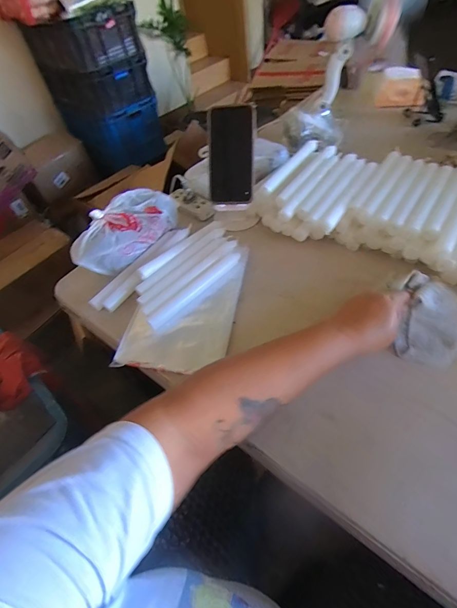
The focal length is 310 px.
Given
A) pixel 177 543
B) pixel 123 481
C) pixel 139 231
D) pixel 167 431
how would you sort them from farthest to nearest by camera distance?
pixel 139 231 → pixel 177 543 → pixel 167 431 → pixel 123 481

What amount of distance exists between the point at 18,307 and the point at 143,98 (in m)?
1.420

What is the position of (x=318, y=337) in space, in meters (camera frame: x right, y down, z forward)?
(0.099, 0.037, 0.349)

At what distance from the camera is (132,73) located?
1.732 m

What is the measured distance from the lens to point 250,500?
50.4 centimetres

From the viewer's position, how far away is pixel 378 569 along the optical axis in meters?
0.447

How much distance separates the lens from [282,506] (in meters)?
0.504

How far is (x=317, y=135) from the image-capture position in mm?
766

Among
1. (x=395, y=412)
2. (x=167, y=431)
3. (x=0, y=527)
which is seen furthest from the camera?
(x=395, y=412)

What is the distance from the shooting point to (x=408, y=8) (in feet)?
1.987

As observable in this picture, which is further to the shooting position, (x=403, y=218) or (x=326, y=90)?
(x=326, y=90)

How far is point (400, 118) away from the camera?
0.848 meters

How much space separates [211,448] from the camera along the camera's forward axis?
29.3 cm

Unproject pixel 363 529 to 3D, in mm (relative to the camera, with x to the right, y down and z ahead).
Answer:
(133, 222, 309)

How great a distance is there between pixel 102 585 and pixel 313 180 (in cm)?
58.5

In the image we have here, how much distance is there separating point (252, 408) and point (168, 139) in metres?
2.242

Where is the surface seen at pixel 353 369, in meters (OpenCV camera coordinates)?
(0.160, 0.085, 0.405)

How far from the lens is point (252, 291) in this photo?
1.649 ft

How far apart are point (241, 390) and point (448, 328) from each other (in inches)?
11.31

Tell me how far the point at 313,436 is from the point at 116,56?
2.104 m

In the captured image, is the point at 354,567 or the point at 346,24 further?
the point at 346,24

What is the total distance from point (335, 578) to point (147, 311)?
1.513 feet

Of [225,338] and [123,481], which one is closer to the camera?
[123,481]
